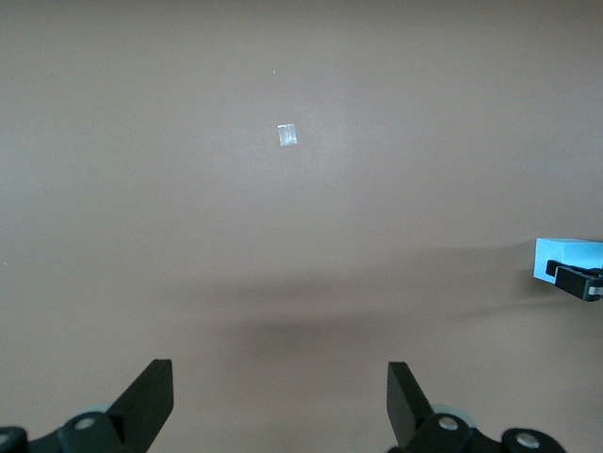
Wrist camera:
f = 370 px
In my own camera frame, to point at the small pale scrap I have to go up.
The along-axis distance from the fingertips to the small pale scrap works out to 39.9 cm.
